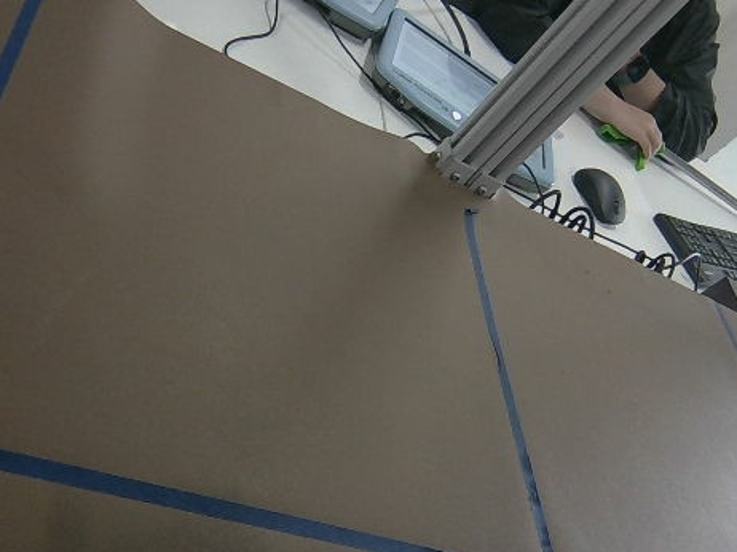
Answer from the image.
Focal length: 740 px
Q1. please estimate depth for the surface at (249, 35)
A: 59.4 inches
B: 101.2 inches
C: 20.4 inches
D: 34.8 inches
A1. D

Q2. please estimate depth for the surface at (171, 35)
A: 11.5 inches
B: 23.3 inches
A2. B

Q3. please estimate depth for the surface at (468, 260)
A: 25.6 inches
B: 44.9 inches
C: 8.3 inches
D: 14.6 inches
A3. A

